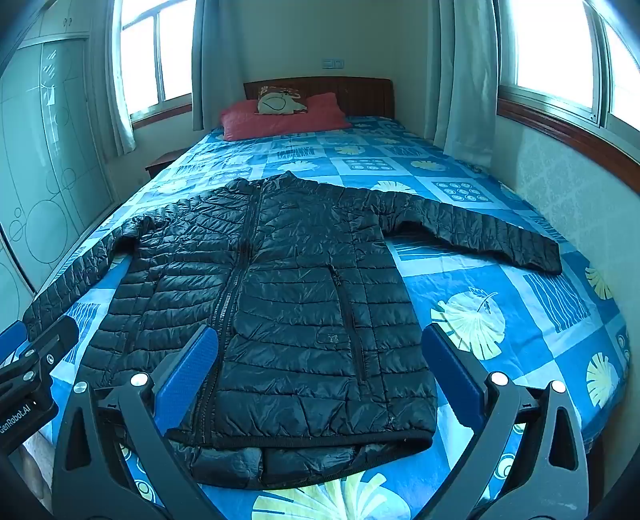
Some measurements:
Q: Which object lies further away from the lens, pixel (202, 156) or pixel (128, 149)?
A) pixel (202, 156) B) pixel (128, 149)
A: B)
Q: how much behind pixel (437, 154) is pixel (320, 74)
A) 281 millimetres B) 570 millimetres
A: B)
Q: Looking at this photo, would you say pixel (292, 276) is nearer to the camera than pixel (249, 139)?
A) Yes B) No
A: A)
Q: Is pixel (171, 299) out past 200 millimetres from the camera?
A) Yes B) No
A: A)
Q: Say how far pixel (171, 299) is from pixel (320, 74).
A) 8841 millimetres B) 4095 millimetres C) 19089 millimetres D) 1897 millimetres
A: D)
